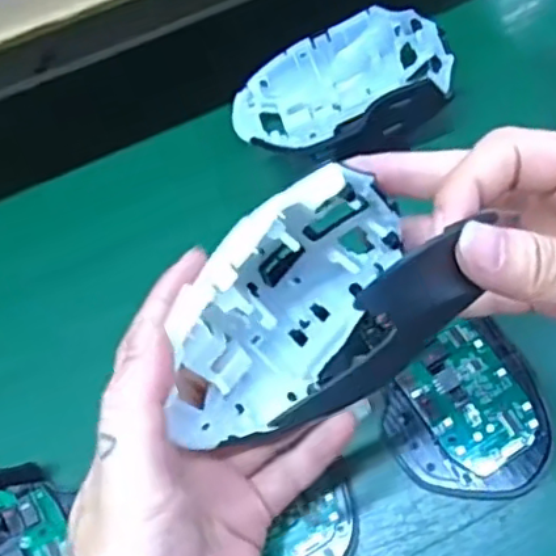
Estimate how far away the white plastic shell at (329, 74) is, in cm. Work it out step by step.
Opposite edges: (236, 134), (443, 33)
Physical size ≈ 12.3 cm
Apparent size = sqrt((443 - 236)^2 + (134 - 33)^2) = 230 px
Focal length ≈ 750 px
Depth = focal length * physical size / apparent size = 750 * 12.3 / 230 = 40.1 cm
